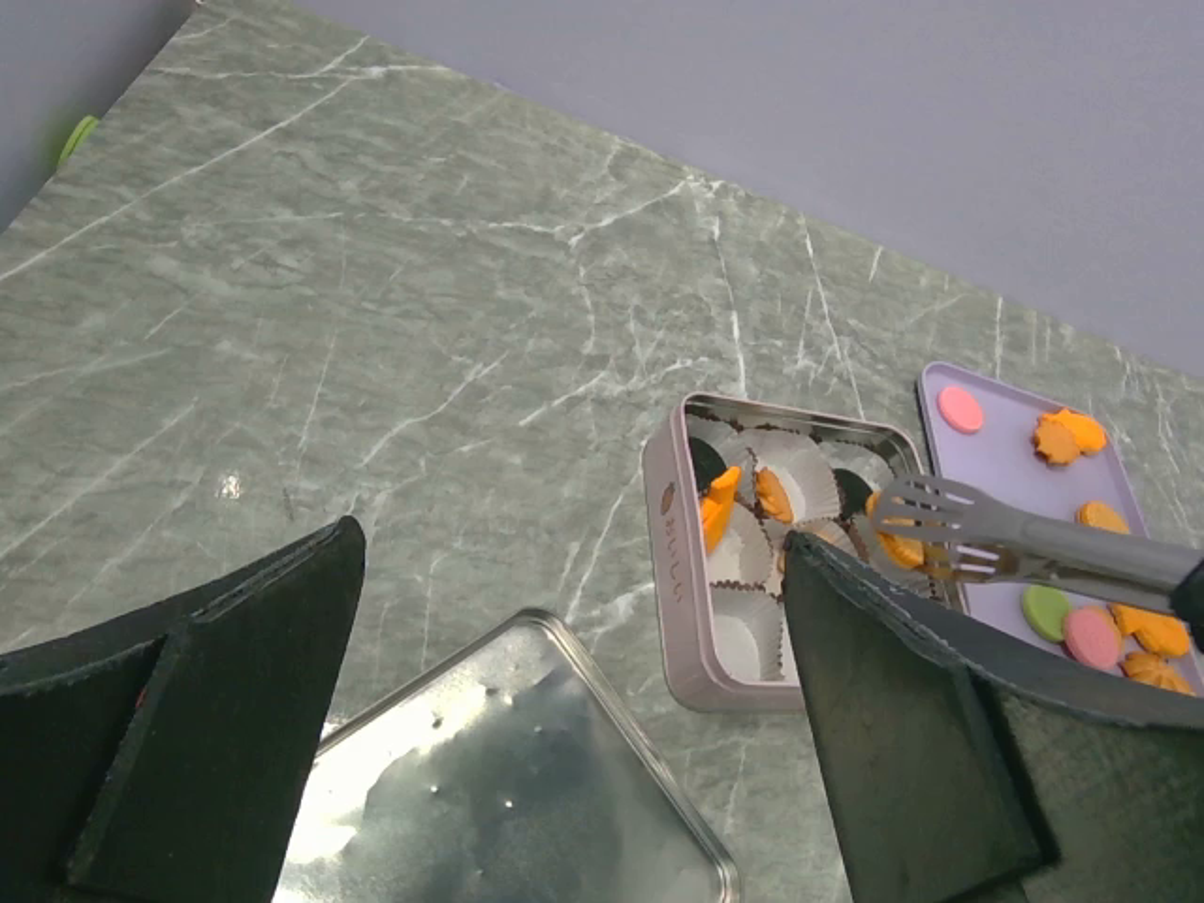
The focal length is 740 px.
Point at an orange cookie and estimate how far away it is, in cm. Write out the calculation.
Location: (1056, 443)
Opposite edges: (1043, 420), (1066, 465)
Size in pixels = √((1066 - 1043)² + (465 - 420)²) = 51 px
Physical size ≈ 4.3 cm
Depth = focal length · physical size / size in pixels = 740 · 4.3 / 51 = 62.4 cm
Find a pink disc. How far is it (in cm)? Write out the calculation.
Location: (960, 405)
Opposite edges: (941, 390), (979, 429)
Size in pixels = √((979 - 941)² + (429 - 390)²) = 54 px
Physical size ≈ 4.5 cm
Depth = focal length · physical size / size in pixels = 740 · 4.5 / 54 = 61.7 cm
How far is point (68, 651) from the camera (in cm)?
8.2
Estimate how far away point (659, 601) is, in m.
0.436
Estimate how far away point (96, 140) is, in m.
0.463
